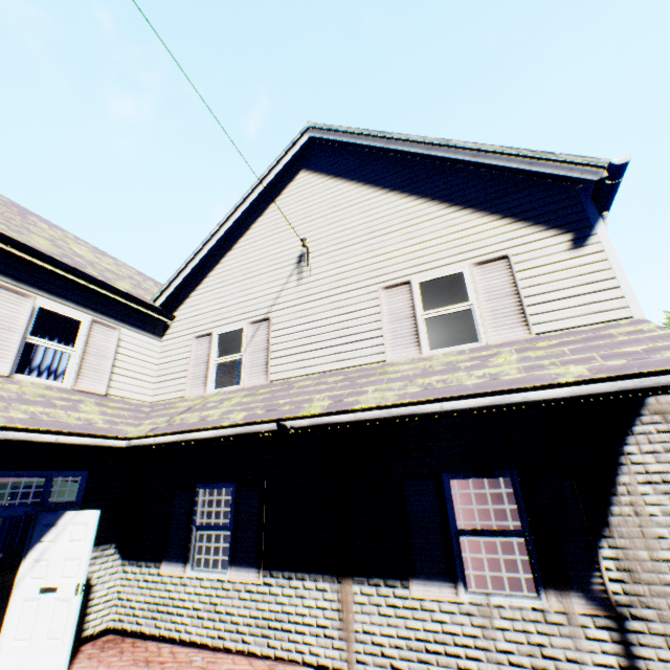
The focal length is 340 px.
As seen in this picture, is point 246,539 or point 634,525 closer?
point 634,525

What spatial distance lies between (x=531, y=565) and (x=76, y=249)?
1273 centimetres

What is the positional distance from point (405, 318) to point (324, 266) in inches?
95.2

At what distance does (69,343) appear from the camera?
7445 mm

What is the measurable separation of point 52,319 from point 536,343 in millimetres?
9357

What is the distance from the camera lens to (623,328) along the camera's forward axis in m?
4.64

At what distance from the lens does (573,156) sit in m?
5.52

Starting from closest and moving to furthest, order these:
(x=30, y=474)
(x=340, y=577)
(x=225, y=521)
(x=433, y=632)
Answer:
(x=433, y=632) → (x=340, y=577) → (x=30, y=474) → (x=225, y=521)

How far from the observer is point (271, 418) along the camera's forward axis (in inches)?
211

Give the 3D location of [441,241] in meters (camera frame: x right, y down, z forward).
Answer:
(2.09, -1.84, 6.59)

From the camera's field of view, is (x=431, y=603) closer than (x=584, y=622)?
No

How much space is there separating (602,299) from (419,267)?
2.94 metres

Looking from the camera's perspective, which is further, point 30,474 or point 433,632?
point 30,474

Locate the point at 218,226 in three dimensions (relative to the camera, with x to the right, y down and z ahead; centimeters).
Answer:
(-315, -293, 905)

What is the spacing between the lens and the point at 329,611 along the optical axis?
5176mm

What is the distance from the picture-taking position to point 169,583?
21.4 ft

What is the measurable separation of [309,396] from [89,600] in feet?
19.7

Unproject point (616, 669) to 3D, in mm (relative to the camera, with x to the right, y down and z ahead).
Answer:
(3160, 3760, 3766)

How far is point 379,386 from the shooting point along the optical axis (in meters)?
5.25

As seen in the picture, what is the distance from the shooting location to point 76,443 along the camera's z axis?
220 inches

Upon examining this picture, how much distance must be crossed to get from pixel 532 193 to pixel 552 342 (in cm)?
302

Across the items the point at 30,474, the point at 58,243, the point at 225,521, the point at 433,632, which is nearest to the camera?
the point at 433,632

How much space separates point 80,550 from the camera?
5723 millimetres
